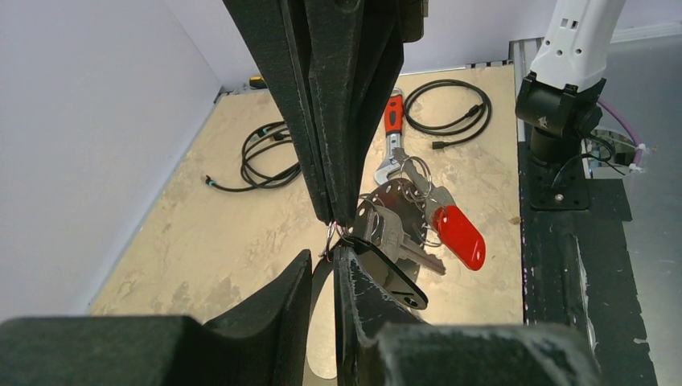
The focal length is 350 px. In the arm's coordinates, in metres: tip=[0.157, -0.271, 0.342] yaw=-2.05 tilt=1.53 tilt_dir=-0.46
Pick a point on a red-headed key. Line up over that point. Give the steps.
Red-headed key: at (458, 232)
Where the gripper would land: below the image
Error right in the image ~ 0.056 m
Error up in the image ~ 0.025 m
Image right, in the arm's axes = (cos(yaw), sin(yaw)) = (cos(-2.05), sin(-2.05)) = (-0.461, -0.887)
Image up, in the arm's axes = (-sin(yaw), cos(yaw)) = (0.887, -0.461)
Move = error right * image right + error up * image up = 0.056 * (-0.461, -0.887) + 0.025 * (0.887, -0.461) = (-0.004, -0.061) m
Target = tip + move = (0.157, -0.271) + (-0.004, -0.061) = (0.153, -0.332) m
Length of the move = sqrt((-0.004)**2 + (-0.061)**2) = 0.061 m
Already lined up (within 0.02 m)? 0.061 >= 0.02, so no
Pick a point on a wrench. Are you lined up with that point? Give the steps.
Wrench: at (389, 166)
Where the gripper would land: below the image
Error right in the image ~ -0.015 m
Error up in the image ~ 0.331 m
Image right, in the arm's axes = (cos(yaw), sin(yaw)) = (cos(-2.05), sin(-2.05)) = (-0.461, -0.887)
Image up, in the arm's axes = (-sin(yaw), cos(yaw)) = (0.887, -0.461)
Move = error right * image right + error up * image up = -0.015 * (-0.461, -0.887) + 0.331 * (0.887, -0.461) = (0.301, -0.139) m
Target = tip + move = (0.157, -0.271) + (0.301, -0.139) = (0.458, -0.410) m
Length of the move = sqrt(0.301**2 + (-0.139)**2) = 0.332 m
Lined up (within 0.02 m)? 0.332 >= 0.02, so no
